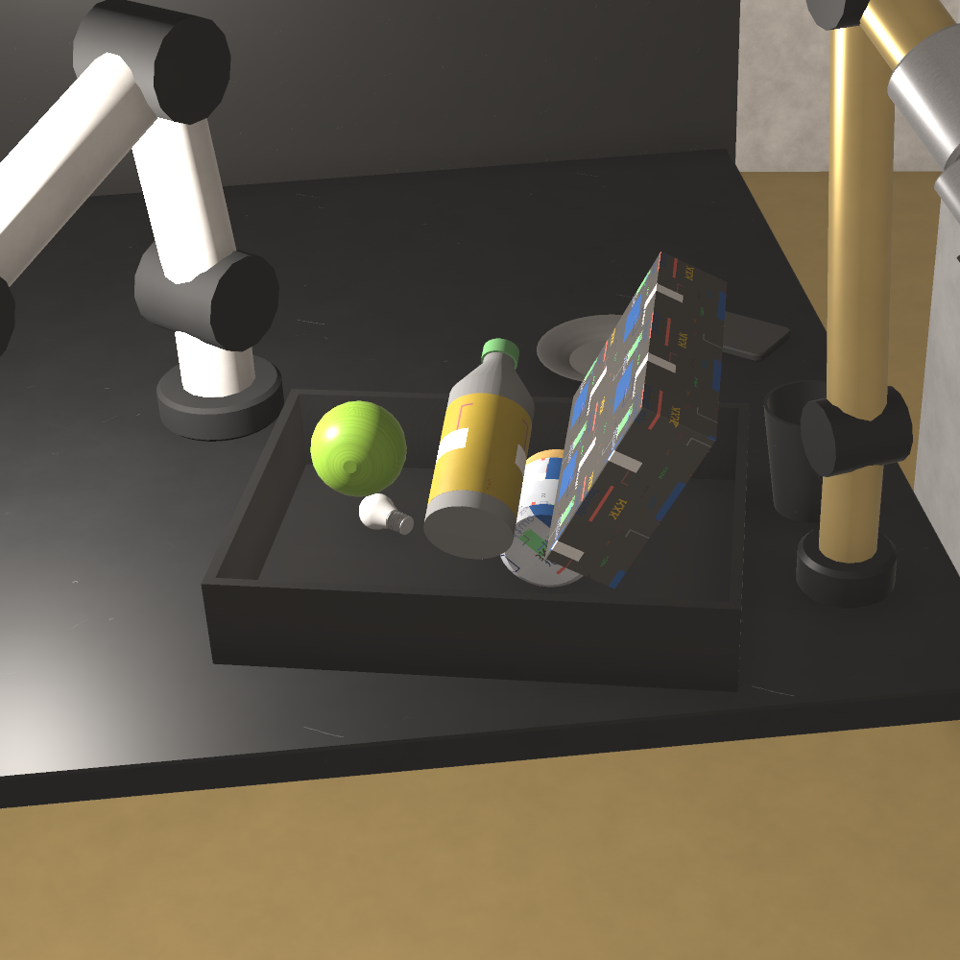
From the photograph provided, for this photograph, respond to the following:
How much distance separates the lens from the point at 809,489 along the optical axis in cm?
154.2

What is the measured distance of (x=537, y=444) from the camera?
1630 millimetres

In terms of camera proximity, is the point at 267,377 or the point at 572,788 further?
the point at 572,788

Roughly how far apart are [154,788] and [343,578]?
25.5cm

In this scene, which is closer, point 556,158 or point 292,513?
point 292,513

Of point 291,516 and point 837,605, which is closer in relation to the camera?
point 837,605

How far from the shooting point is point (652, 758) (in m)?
2.422

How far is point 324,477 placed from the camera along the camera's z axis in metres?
1.550

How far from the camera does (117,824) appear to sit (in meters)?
2.359

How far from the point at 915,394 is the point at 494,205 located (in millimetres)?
1287

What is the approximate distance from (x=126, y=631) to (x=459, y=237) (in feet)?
2.514

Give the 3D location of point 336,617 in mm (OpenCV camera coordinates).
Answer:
(-107, 103, 1393)

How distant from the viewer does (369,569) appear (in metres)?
1.528

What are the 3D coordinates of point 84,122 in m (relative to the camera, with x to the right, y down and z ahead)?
(-0.317, -0.287, 1.499)

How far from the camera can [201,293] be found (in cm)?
164.7

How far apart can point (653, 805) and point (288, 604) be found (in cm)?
106.7

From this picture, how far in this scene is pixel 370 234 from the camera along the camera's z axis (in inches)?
82.67
